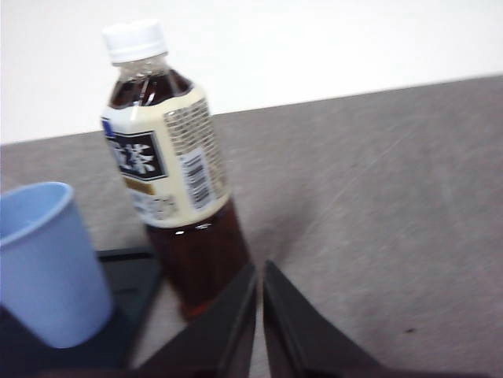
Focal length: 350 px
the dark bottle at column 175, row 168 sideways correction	Left by 4.4 centimetres.
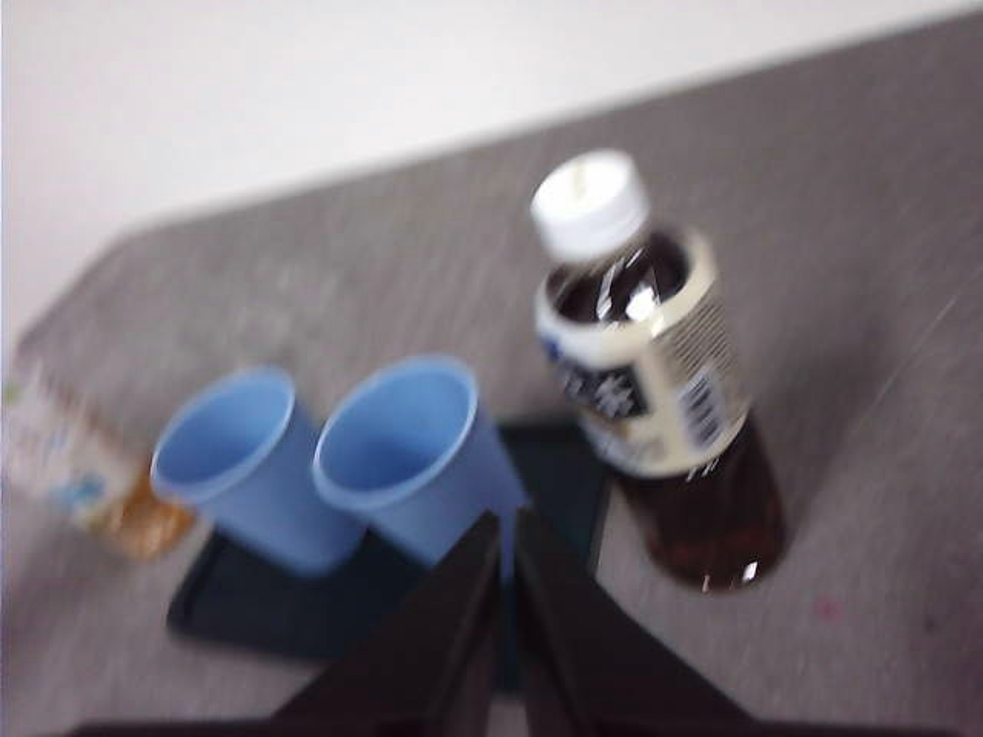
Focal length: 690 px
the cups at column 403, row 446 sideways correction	Left by 5.3 centimetres.
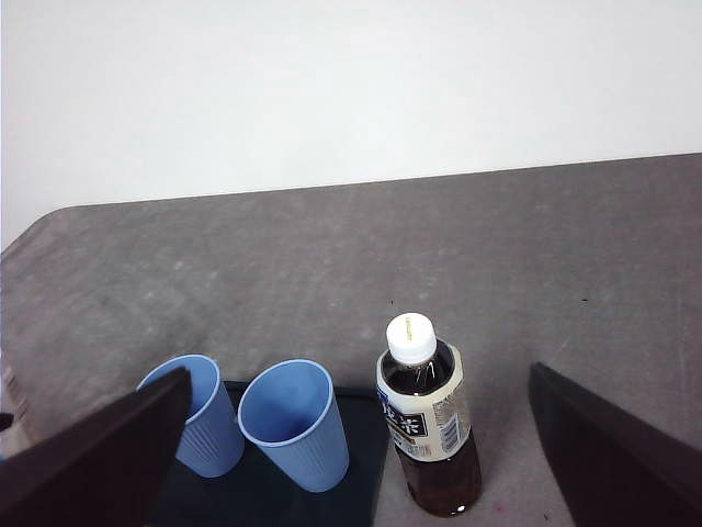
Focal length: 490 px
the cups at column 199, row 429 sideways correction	Left by 14.1 centimetres.
